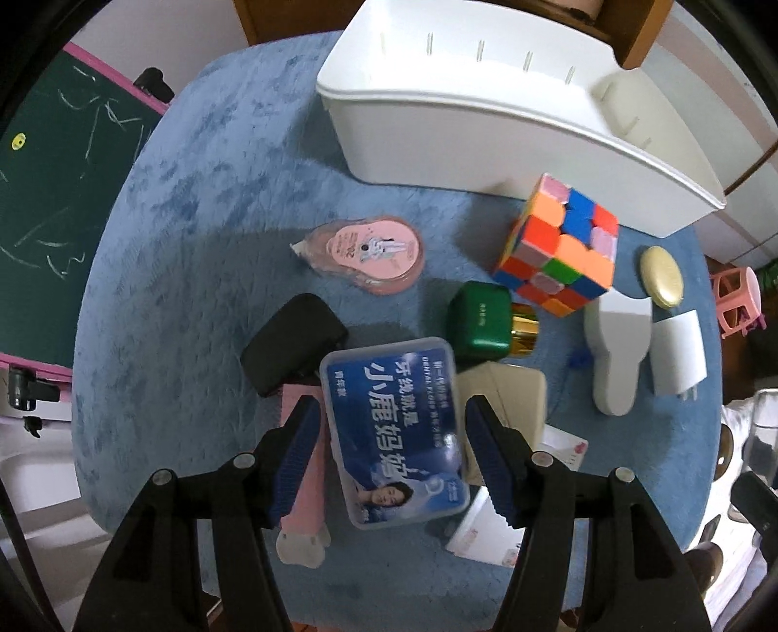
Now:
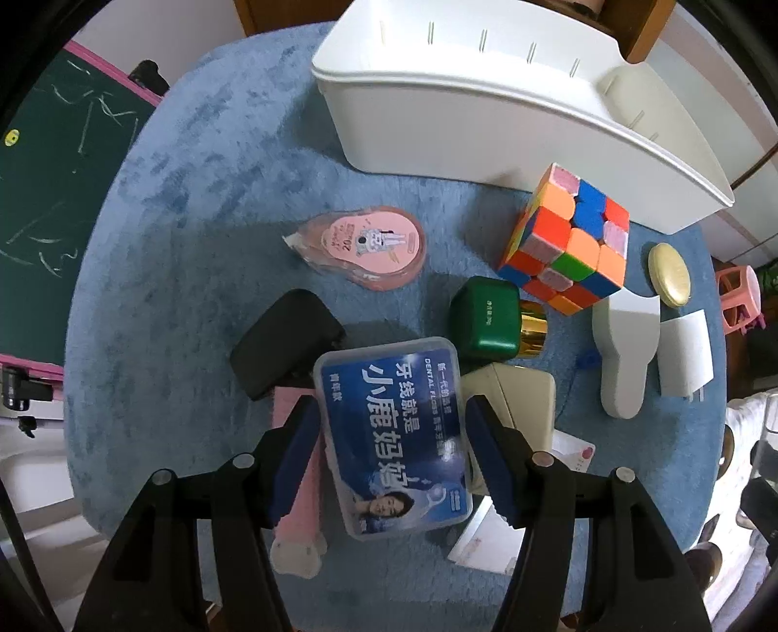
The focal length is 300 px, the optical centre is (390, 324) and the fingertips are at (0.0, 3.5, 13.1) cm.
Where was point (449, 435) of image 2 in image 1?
[446, 429]
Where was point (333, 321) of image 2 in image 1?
[337, 323]
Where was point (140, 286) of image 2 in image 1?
[151, 290]
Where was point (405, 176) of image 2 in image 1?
[405, 186]
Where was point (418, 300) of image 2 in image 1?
[418, 303]
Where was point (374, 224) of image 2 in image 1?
[376, 232]
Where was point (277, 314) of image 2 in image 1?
[285, 317]
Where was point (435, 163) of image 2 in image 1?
[433, 174]
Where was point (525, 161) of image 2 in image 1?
[519, 171]
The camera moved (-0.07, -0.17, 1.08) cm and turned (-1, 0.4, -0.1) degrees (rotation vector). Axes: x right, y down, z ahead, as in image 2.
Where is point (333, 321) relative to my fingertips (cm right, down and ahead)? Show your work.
Same point in image 1: (337, 323)
Lens distortion: small
Without the rotation = (337, 323) rotated by (1, -0.4, 0.1) degrees = (335, 318)
Parallax in y = 318 - 321 = -3 px, too small to triangulate
Depth by eye ≈ 14.1 cm
Right of the camera = (x - centre x) · depth / focal length = (333 - 390) · 14.1 / 300 = -2.7 cm
Down from the camera = (y - centre y) · depth / focal length = (321 - 324) · 14.1 / 300 = -0.1 cm
From the fingertips = (right, down, depth) - fingertips = (-2.7, -0.1, 14.1) - (0.0, 3.5, 13.1) = (-2.7, -3.6, 1.0) cm
Between the fingers? no
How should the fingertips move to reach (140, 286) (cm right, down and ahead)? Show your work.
Same point in image 1: (151, 290)
Lens distortion: too large to triangulate
Depth by eye ≈ 16.4 cm
Right of the camera ≈ -18.6 cm
Down from the camera ≈ -2.8 cm
From the fingertips = (right, down, depth) - fingertips = (-18.6, -2.8, 16.4) - (0.0, 3.5, 13.1) = (-18.6, -6.3, 3.3) cm
Between the fingers? no
